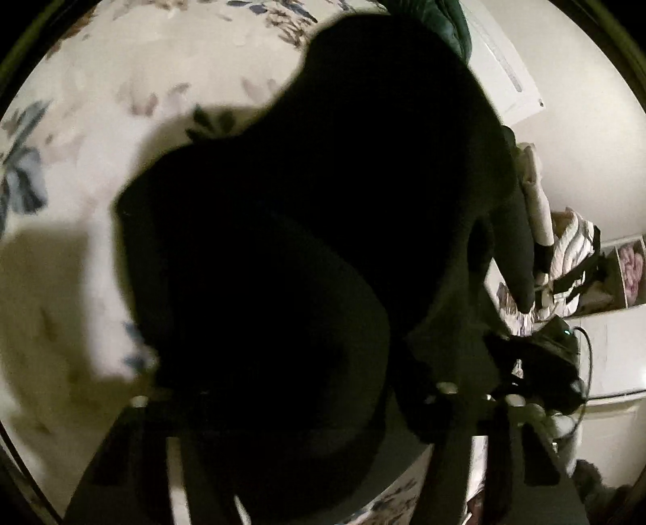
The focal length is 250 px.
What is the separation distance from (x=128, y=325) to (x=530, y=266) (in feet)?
1.707

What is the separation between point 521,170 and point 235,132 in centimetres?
42.0

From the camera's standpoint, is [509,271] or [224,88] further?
[509,271]

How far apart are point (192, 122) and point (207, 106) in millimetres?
17

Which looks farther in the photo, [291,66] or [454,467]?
[291,66]

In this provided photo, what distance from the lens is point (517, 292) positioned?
1.234ft

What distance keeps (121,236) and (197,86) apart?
0.359 ft

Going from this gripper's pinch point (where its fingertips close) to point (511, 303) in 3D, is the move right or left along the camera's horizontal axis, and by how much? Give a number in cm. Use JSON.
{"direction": "right", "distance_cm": 36.7}

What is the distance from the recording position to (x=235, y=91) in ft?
0.421

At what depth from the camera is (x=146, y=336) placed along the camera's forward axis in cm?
8.6

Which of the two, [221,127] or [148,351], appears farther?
[221,127]

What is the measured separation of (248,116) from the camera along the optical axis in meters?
0.133

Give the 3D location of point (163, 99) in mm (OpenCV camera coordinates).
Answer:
(-97, -105, 98)

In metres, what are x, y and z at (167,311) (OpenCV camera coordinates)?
(-0.067, 0.016, 0.090)

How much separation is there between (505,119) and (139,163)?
1.834 meters

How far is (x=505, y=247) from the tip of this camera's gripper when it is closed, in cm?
36.3

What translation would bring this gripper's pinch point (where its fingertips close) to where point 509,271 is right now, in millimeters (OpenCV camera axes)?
(330, -39, 222)

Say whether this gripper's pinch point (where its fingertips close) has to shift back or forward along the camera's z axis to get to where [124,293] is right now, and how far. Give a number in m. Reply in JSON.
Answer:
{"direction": "back", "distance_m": 0.047}

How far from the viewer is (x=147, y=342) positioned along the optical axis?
0.087 metres

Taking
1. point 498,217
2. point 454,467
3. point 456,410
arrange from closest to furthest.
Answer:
1. point 454,467
2. point 456,410
3. point 498,217

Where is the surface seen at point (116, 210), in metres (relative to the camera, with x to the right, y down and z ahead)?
(-0.098, -0.030, 0.083)

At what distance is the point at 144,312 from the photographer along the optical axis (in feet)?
0.285

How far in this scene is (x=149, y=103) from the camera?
92 mm

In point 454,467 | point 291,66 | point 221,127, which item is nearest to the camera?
point 454,467

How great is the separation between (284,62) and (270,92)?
5.3 centimetres

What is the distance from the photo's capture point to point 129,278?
85 millimetres

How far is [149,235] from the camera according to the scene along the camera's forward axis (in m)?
0.089
